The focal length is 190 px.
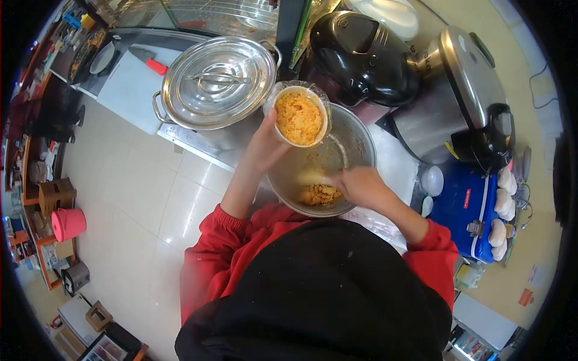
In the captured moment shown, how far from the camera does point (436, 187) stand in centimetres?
48.8

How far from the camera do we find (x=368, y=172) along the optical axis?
31.2cm

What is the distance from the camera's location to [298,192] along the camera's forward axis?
439mm

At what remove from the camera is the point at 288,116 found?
0.28 meters

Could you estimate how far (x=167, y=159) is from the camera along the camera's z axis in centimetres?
118.2

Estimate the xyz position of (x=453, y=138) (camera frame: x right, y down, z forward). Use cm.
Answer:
(38.9, -9.3, 29.0)

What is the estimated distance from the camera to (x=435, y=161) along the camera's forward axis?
18.80 inches

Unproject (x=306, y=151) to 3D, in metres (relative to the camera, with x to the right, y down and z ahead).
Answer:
(0.056, -0.073, 0.488)

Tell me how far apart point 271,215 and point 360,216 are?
249 mm

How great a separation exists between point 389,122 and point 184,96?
0.57 meters

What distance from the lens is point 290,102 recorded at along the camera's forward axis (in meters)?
0.28

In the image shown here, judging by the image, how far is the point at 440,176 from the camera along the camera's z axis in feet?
1.62

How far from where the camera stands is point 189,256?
0.964 ft

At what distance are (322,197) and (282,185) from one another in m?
0.11

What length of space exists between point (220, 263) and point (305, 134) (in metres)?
0.26

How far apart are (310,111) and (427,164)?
0.51m

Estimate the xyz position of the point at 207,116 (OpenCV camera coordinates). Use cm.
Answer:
(-13.3, -10.8, 28.9)

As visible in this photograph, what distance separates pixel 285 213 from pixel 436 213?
55.1 cm
